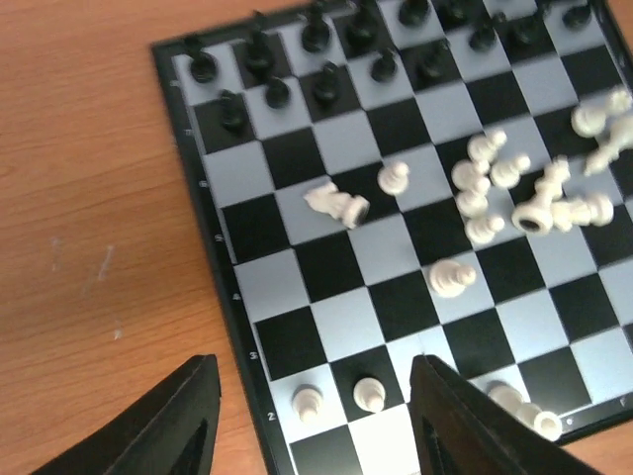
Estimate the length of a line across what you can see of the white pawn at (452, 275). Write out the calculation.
Physical span: about 2.0 cm
Endpoints: (452, 260), (452, 297)
Apparent span = 297 - 260 = 37 px
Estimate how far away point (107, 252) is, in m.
0.223
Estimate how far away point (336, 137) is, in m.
0.220
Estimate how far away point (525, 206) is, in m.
0.202
